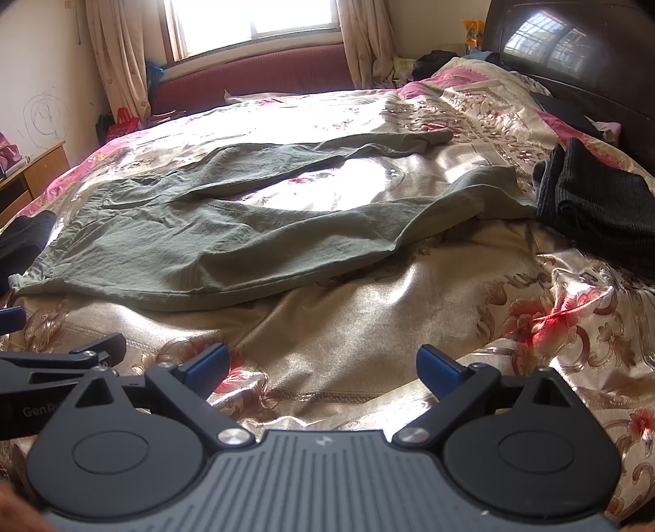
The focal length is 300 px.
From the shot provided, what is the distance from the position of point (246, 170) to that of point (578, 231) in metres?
0.515

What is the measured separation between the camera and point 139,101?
1.881 m

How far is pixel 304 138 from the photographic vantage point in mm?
645

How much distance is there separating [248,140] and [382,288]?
579 millimetres

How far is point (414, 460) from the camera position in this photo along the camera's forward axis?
0.048 meters

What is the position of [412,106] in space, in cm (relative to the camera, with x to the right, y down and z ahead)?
(26.2, -49.2, 77.4)

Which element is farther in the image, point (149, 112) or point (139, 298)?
point (149, 112)

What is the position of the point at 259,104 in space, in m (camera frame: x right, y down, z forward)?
(-0.272, -0.728, 1.148)

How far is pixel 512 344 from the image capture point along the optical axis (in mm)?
165

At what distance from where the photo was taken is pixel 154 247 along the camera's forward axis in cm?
32.2

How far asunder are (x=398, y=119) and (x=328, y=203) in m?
0.491

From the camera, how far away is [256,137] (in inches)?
26.81

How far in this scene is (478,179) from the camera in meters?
0.320

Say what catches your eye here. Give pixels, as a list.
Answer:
- dark headboard (573, 61)

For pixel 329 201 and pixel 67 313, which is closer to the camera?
pixel 67 313

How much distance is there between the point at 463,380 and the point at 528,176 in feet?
1.445

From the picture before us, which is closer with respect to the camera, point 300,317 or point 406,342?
point 406,342

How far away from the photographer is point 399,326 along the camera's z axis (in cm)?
21.3
